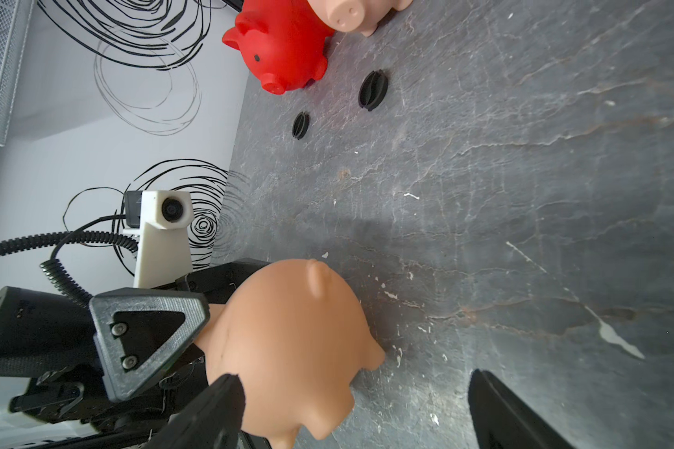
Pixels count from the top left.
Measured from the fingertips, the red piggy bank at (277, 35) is 13.5 inches away.
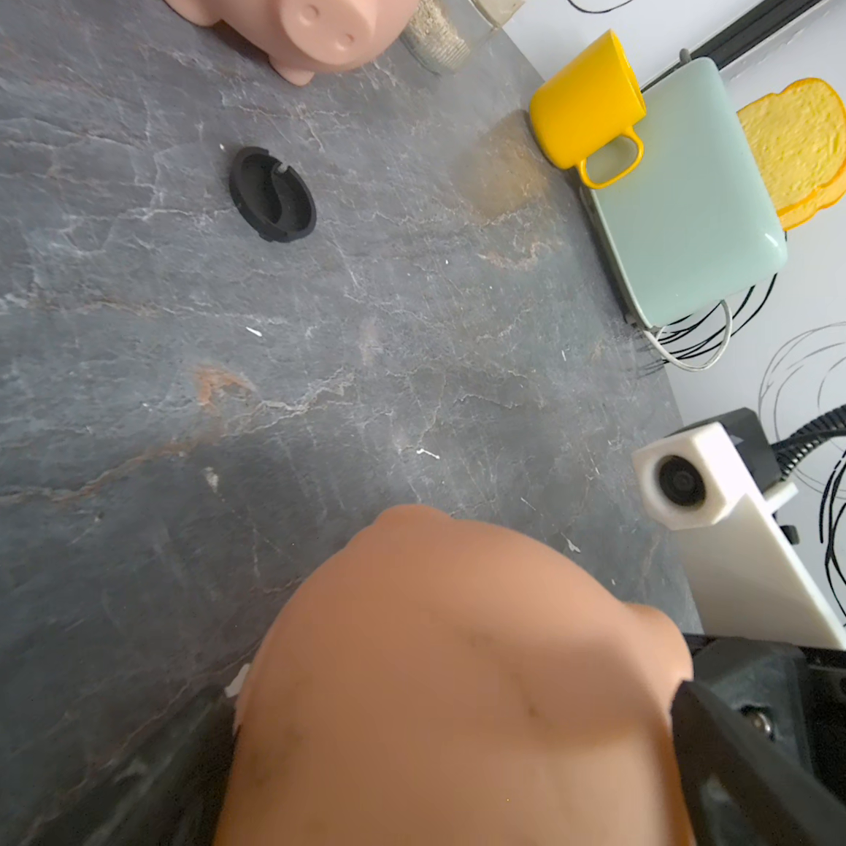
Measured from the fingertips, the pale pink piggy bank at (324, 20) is 8.0 inches away.
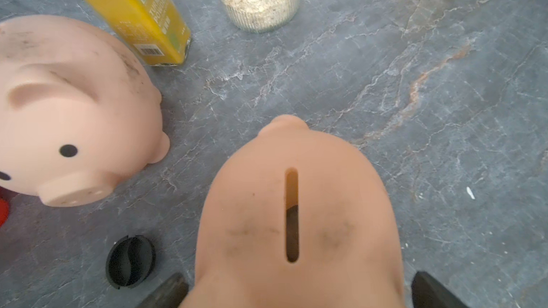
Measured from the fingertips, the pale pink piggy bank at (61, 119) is 5.8 inches away.
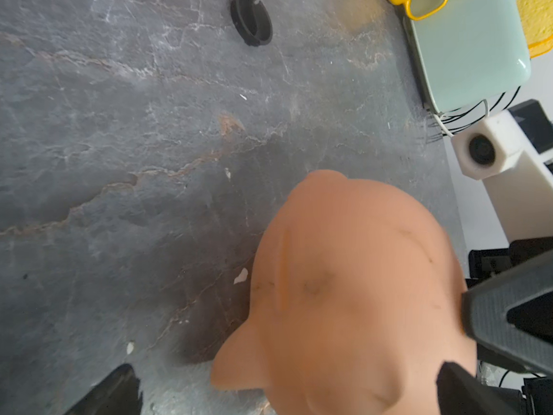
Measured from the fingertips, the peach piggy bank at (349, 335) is 1.0 inches away.
